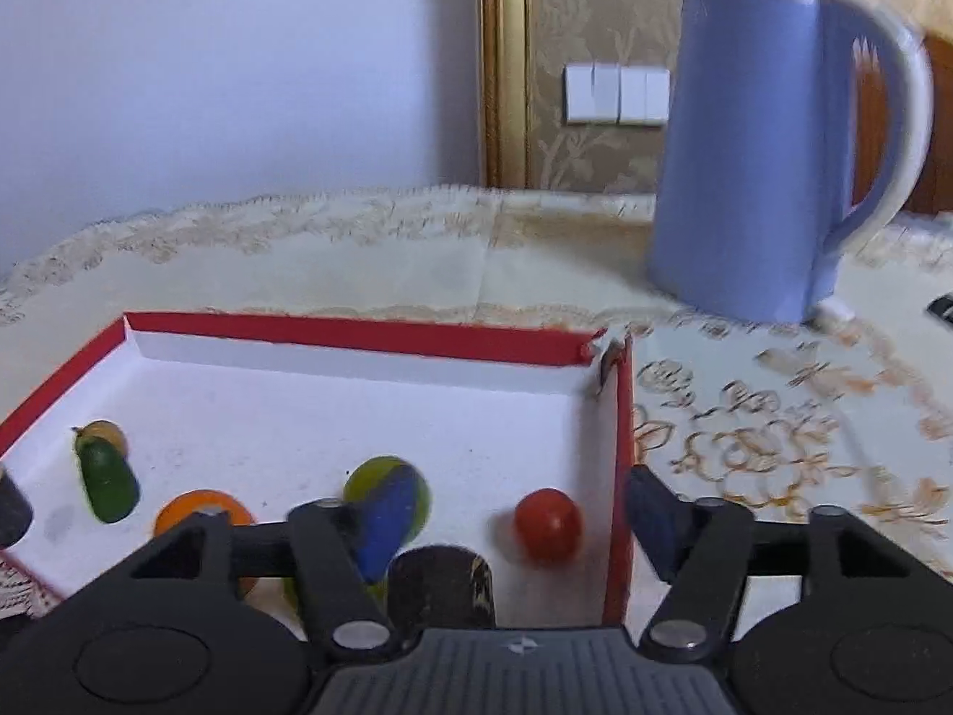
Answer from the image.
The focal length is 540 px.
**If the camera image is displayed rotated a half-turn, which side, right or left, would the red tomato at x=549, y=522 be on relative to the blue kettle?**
right

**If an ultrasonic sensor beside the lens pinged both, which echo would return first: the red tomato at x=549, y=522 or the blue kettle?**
the red tomato

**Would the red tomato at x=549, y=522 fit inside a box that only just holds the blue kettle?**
yes

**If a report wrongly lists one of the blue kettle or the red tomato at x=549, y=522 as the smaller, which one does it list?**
the blue kettle

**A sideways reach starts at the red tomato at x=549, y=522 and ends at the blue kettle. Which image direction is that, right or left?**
right

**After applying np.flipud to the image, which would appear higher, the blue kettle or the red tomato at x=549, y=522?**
the red tomato

